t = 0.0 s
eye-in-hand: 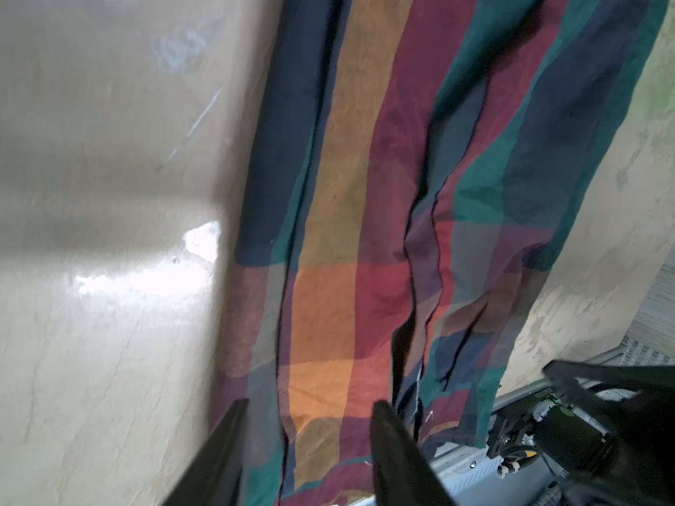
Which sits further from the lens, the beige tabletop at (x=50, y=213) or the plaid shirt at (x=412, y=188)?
The plaid shirt

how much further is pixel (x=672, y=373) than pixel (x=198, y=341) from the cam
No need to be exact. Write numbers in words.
Seven centimetres

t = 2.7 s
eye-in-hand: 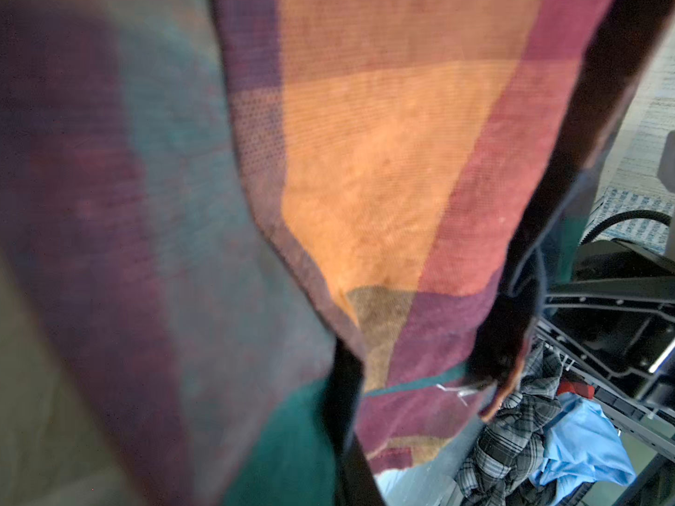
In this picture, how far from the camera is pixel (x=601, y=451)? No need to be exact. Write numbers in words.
Sixty-five centimetres

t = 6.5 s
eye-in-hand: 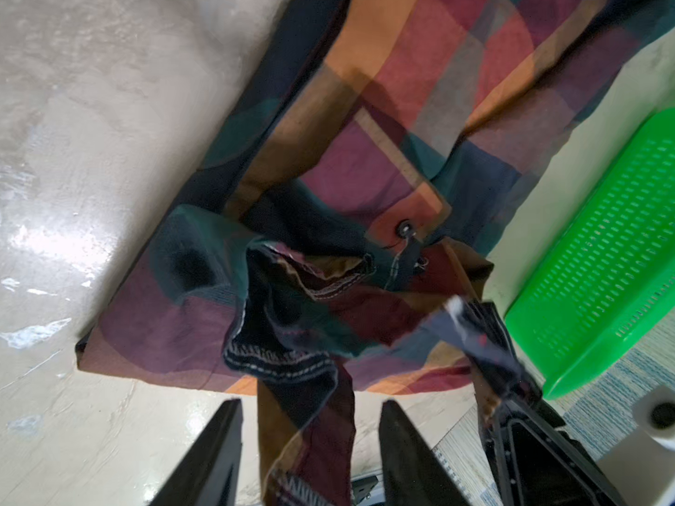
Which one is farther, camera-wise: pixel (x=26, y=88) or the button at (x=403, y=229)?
The button at (x=403, y=229)

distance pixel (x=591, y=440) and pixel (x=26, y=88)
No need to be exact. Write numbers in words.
Eighty-three centimetres

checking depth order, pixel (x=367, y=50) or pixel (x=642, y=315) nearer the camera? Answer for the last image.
Pixel (x=367, y=50)

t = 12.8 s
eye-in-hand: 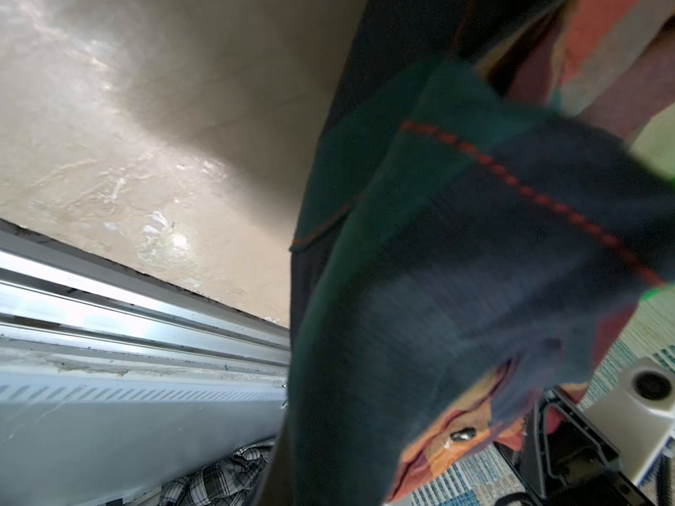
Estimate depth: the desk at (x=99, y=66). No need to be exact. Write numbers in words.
Nine centimetres

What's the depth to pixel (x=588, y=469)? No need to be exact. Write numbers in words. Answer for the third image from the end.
Sixty-four centimetres

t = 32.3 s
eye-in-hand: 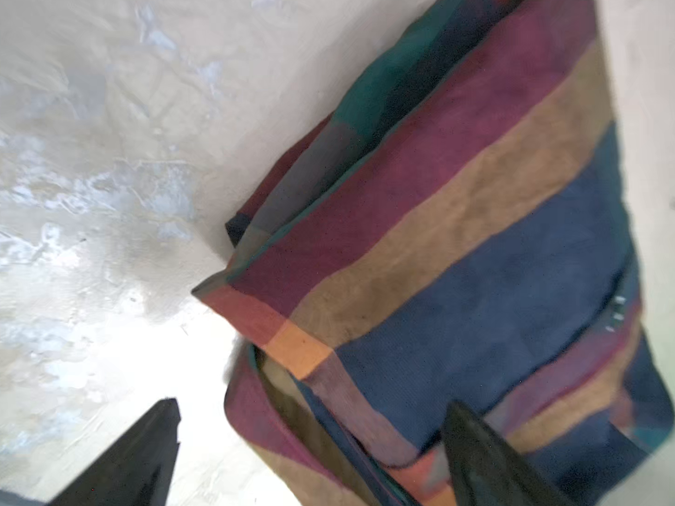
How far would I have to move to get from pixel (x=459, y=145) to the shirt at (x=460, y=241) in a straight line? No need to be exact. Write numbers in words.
Four centimetres

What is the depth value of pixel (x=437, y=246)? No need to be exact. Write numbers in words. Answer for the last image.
Fourteen centimetres

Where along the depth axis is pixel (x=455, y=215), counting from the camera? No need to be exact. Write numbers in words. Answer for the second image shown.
Seven centimetres

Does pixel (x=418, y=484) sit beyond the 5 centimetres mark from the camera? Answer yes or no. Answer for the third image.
Yes

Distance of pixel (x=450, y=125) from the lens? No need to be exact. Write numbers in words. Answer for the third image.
Nineteen centimetres

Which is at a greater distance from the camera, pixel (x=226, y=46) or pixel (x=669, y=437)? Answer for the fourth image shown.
Pixel (x=669, y=437)

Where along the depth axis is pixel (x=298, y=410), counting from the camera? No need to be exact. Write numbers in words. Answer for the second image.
Eight centimetres

